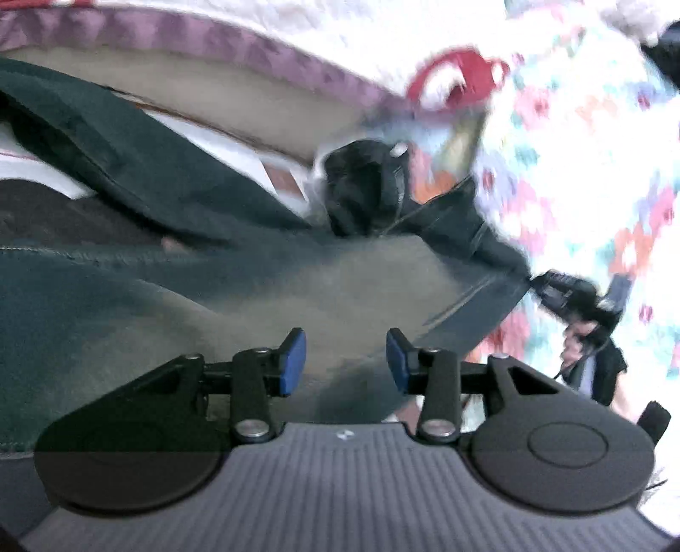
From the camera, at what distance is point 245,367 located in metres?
0.090

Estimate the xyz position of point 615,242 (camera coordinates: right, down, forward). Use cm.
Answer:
(55.3, -5.8, 49.2)

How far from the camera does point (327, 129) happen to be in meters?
0.513

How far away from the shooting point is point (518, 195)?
60.9cm

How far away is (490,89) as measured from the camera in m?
0.491

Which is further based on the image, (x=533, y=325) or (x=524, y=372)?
(x=533, y=325)

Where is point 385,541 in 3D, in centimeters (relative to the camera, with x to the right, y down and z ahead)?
(0.6, 4.0, 3.5)

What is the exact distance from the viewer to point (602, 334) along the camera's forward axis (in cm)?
30.8

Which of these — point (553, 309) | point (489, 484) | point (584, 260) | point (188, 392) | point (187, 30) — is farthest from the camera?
point (584, 260)

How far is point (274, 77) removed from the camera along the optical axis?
1.223 ft

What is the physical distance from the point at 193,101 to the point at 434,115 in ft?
1.302

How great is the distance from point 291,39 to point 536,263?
0.607m

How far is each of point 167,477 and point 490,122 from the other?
2.518 feet

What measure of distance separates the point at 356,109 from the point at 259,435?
533mm

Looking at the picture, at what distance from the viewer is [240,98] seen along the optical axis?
1.257 ft

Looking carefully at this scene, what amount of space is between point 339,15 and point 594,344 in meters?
0.536

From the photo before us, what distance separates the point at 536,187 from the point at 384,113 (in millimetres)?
358

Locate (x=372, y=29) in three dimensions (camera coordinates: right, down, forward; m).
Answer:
(0.035, -0.335, 0.353)

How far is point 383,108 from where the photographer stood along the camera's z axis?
0.479 meters

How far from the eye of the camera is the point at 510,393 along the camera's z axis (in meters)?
0.072

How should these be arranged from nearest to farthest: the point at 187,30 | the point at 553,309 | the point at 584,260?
the point at 187,30
the point at 553,309
the point at 584,260

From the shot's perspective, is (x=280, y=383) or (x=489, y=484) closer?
(x=489, y=484)

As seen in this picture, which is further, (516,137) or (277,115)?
(516,137)
